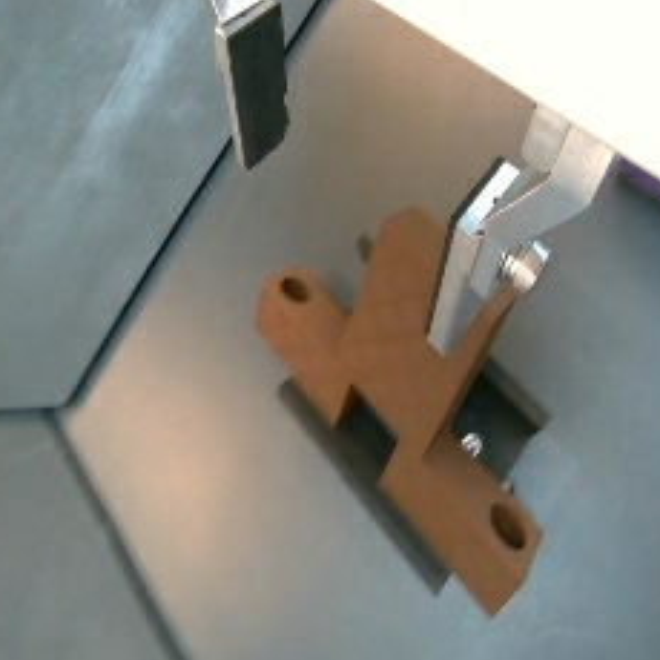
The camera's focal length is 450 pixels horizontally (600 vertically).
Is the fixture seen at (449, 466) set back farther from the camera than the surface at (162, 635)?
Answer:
no
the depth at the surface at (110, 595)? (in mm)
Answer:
302 mm
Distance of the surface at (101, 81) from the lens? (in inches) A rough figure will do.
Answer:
12 in
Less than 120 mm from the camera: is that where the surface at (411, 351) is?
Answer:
no
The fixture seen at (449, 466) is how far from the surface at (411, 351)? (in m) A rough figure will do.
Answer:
0.05 m
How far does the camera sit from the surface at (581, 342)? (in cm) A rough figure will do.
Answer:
26 cm
